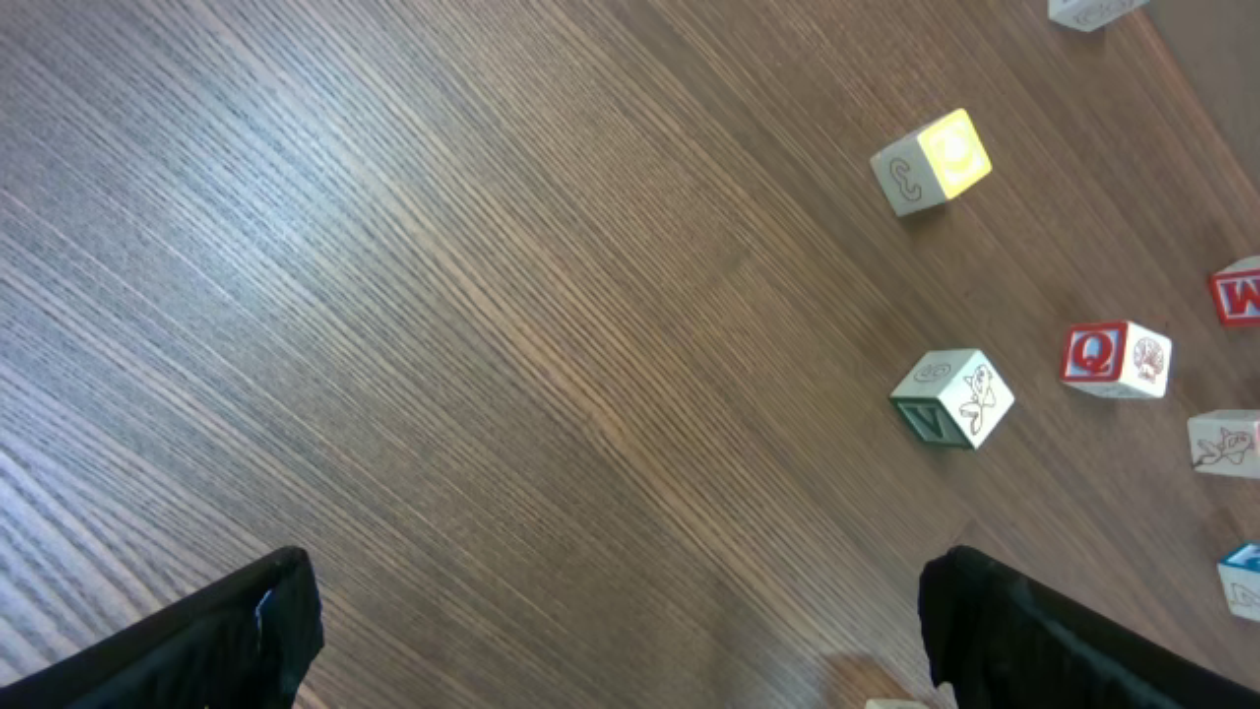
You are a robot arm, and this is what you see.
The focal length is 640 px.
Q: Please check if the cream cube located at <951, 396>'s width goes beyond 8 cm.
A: no
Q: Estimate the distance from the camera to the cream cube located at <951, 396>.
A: 25.7 cm
